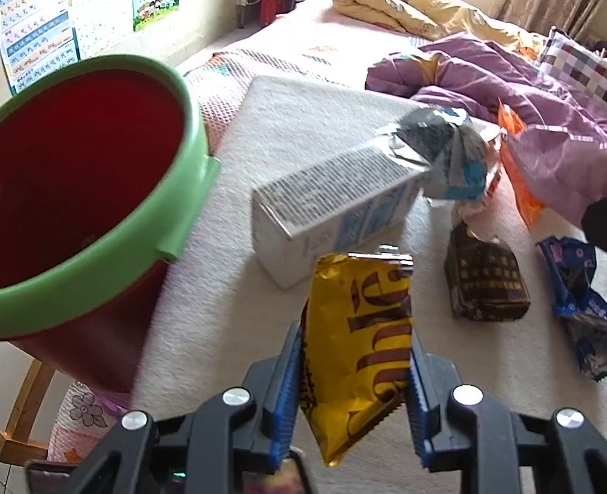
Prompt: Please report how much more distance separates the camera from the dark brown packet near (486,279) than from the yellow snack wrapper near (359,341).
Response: Approximately 8.7 cm.

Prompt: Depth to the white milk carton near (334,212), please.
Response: Approximately 17.0 cm.

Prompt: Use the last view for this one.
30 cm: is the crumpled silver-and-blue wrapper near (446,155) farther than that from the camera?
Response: No.

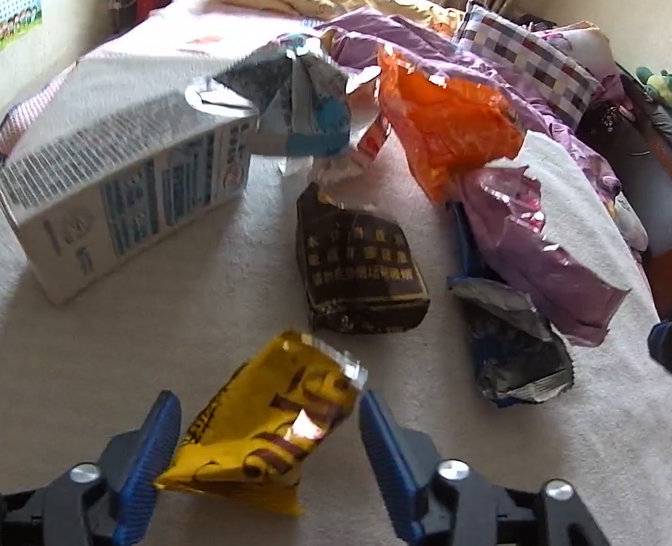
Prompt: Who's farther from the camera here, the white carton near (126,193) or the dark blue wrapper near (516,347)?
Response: The dark blue wrapper.

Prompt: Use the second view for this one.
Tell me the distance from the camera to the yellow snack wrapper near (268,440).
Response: Approximately 9.4 cm.

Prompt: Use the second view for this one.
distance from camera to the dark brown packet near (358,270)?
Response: Approximately 14.0 cm.

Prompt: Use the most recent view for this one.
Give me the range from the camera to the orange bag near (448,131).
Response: Approximately 21.7 cm.

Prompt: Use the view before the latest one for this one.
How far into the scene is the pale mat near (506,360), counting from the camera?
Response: Approximately 18.3 cm.

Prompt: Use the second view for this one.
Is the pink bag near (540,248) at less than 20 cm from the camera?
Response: Yes.

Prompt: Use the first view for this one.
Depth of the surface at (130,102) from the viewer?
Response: Approximately 25.4 cm.

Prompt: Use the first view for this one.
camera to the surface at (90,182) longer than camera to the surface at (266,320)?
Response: Yes.

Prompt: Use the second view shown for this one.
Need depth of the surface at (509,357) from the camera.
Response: Approximately 15.8 cm.

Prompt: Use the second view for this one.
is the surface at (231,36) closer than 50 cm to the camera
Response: No.

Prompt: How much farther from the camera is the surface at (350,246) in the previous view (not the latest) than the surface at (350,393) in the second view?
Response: 10.5 cm.

